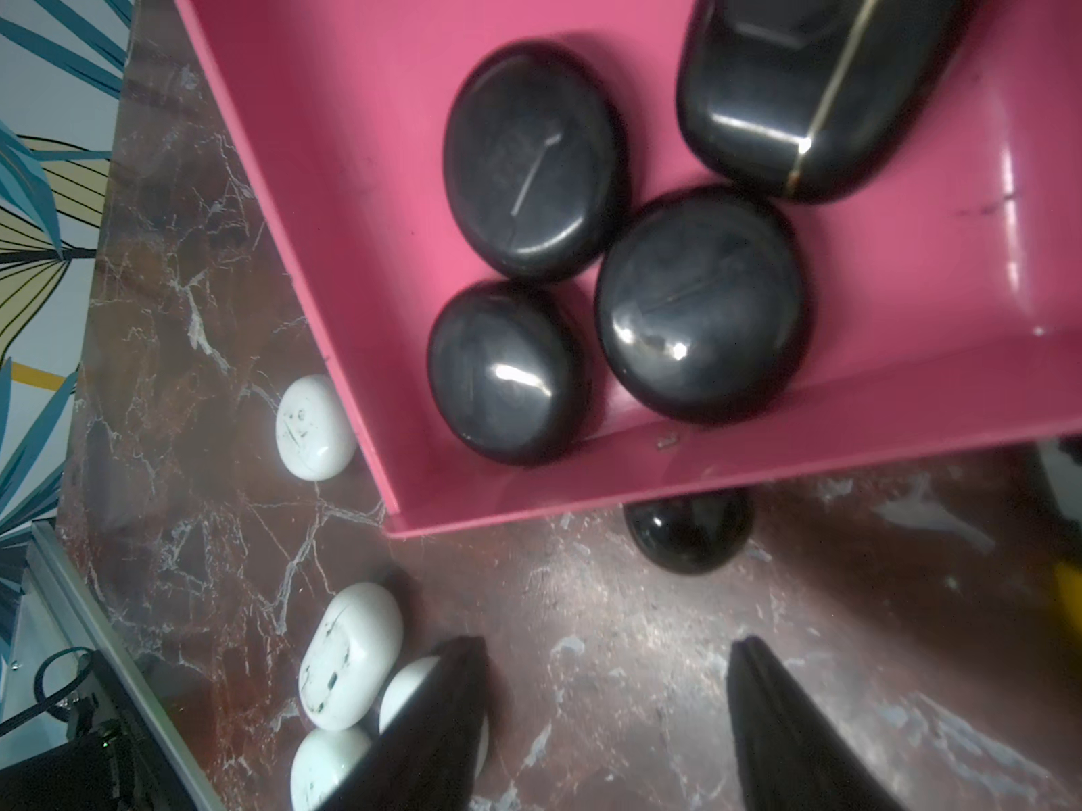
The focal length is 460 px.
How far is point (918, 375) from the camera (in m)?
0.089
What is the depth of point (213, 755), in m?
0.290
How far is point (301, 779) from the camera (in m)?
0.210
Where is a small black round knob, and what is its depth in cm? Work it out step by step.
Location: (689, 530)
Opposite edges: (636, 543), (751, 526)
Size in pixels = sqrt((751 - 636)^2 + (543 - 526)^2) = 116 px
Actual size ≈ 2.6 cm
Depth = focal length * actual size / size in pixels = 460 * 2.6 / 116 = 10.3 cm
